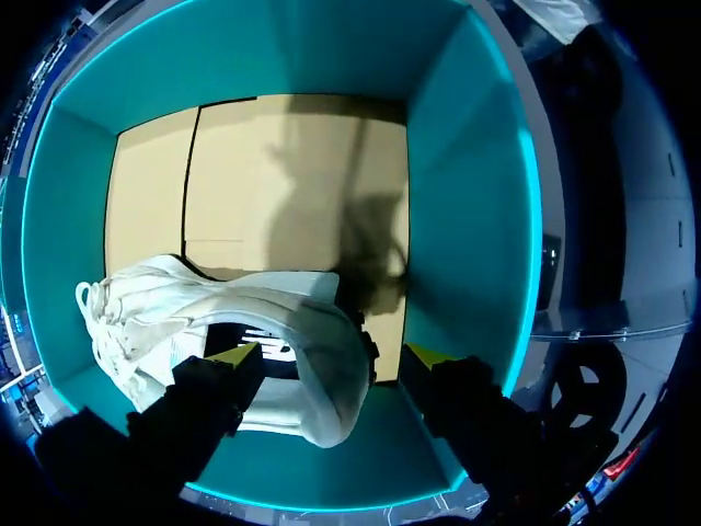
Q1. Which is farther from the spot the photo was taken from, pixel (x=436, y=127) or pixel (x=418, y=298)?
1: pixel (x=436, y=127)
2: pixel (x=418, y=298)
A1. 2

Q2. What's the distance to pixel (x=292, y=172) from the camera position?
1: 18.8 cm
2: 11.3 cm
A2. 1

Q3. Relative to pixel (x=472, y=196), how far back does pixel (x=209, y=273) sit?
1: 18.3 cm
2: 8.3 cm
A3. 2

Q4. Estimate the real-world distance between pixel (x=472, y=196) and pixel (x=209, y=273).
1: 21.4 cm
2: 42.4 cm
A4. 1

